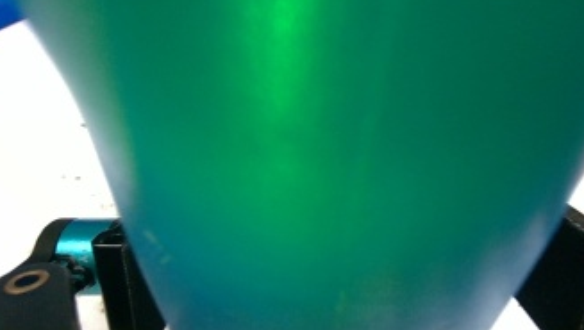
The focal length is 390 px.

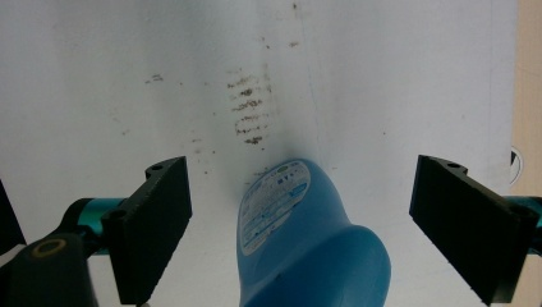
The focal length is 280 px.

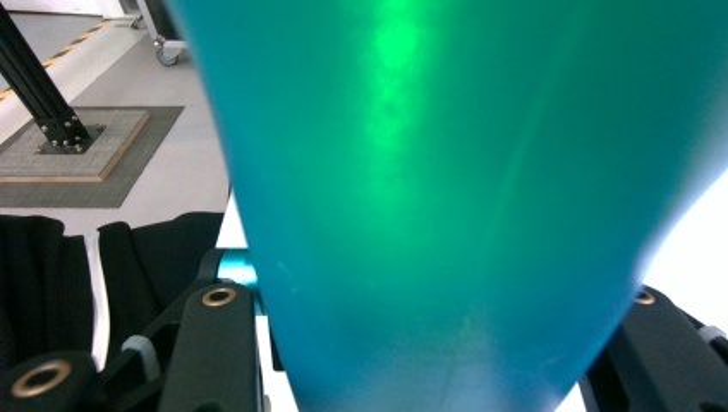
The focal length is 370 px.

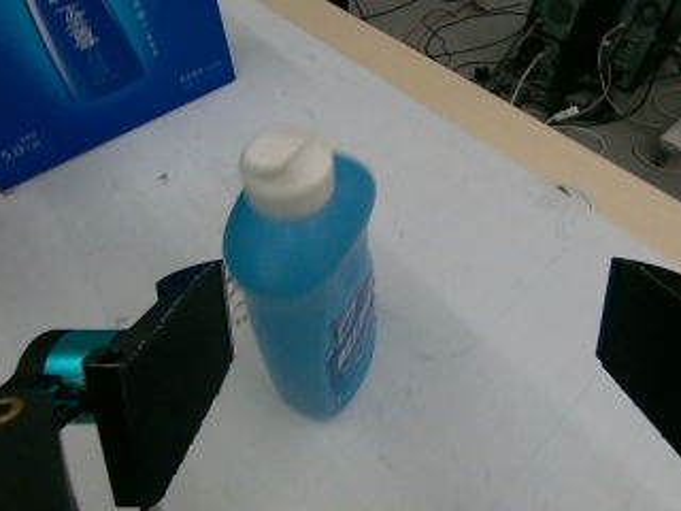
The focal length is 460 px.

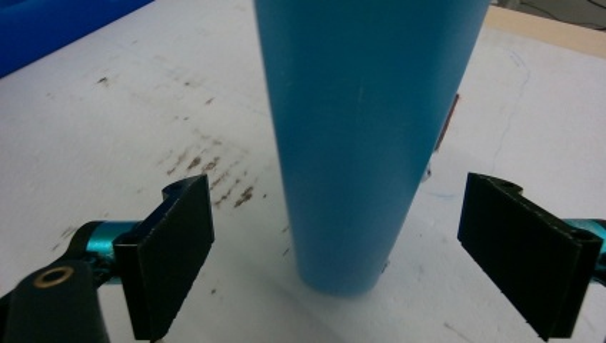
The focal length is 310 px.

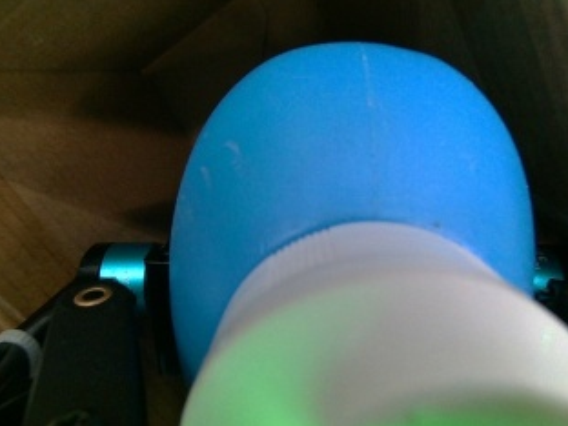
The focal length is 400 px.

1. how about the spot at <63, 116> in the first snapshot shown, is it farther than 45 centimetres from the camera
no
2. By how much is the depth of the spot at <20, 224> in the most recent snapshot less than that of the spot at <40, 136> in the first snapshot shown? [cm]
14.1 centimetres
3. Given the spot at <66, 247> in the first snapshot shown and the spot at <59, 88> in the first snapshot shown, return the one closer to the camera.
the spot at <66, 247> in the first snapshot shown
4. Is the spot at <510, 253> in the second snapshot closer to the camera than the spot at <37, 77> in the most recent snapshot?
yes
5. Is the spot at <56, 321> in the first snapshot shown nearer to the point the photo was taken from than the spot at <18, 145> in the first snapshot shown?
yes
